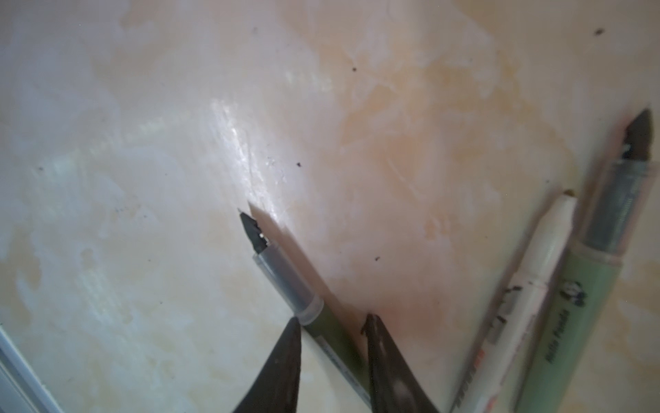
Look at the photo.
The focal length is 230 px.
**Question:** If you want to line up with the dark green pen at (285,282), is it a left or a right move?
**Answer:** It's left for the dark green pen at (285,282).

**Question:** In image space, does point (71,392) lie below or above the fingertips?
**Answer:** Point (71,392) appears below the fingertips in the 2D image.

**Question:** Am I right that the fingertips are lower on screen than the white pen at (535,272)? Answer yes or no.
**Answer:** Yes.

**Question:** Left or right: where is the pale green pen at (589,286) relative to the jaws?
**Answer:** I'm going with right.

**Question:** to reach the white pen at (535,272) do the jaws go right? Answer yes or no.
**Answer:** yes

